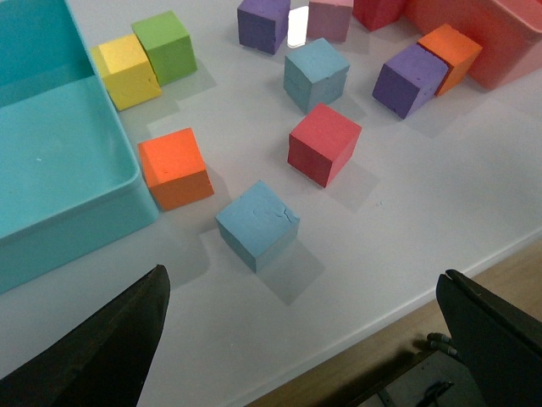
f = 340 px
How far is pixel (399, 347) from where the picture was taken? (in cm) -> Approximately 104.4 cm.
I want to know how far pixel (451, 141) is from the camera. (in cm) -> Approximately 43.6 cm.
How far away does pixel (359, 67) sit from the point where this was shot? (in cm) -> Approximately 49.4 cm.
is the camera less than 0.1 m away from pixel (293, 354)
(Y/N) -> N.
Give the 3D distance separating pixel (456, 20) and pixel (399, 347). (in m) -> Approximately 0.915 m.
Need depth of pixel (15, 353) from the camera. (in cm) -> Approximately 32.8 cm.
